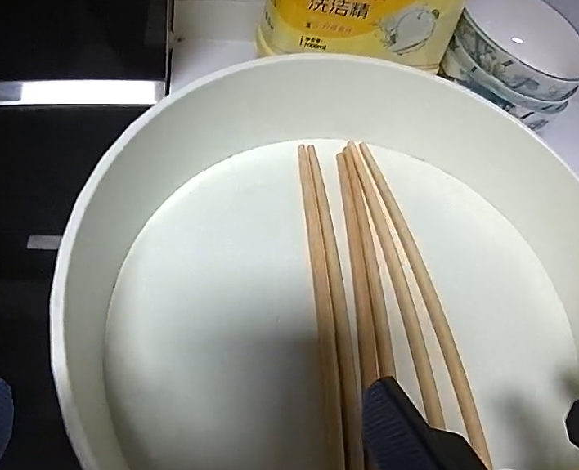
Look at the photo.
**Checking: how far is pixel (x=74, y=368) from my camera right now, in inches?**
6.1

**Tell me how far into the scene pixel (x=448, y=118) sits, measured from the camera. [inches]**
11.5

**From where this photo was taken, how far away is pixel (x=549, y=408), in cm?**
24.0

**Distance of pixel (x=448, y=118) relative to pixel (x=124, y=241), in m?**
0.202

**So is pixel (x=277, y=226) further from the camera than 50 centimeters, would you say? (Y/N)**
N.

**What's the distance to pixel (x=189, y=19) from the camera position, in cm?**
37.0

